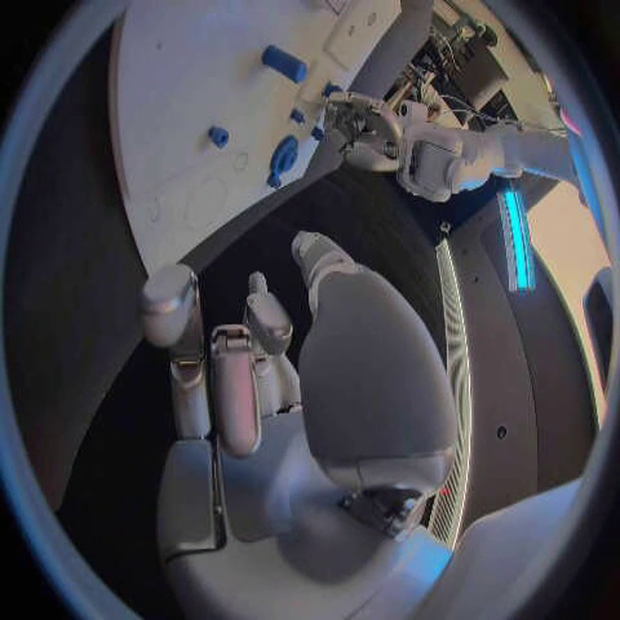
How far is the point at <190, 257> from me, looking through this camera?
It's about 8.6 inches away.
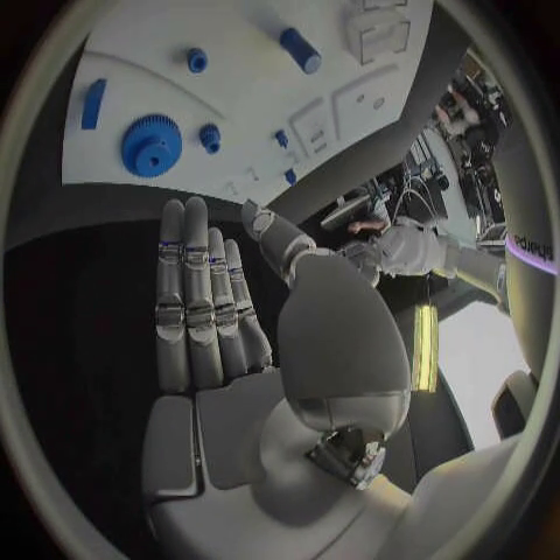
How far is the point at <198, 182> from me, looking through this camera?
It's about 7.8 inches away.
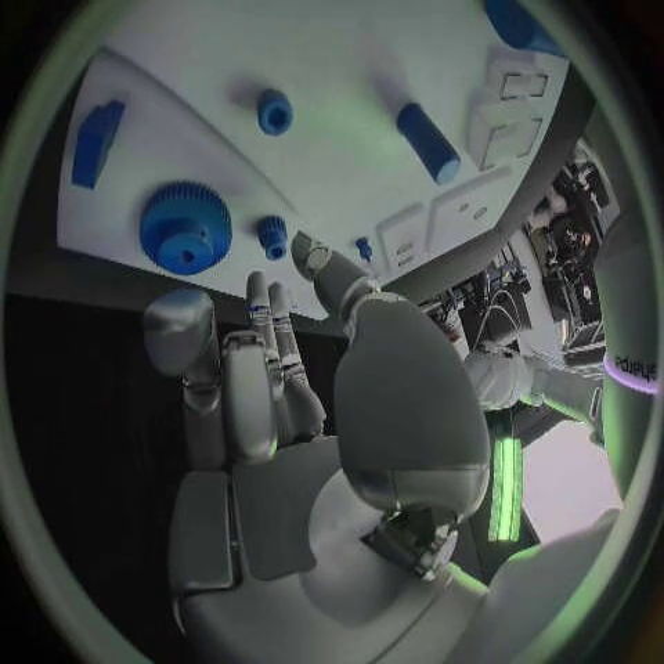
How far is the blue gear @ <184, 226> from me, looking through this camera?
It's about 3.1 inches away.
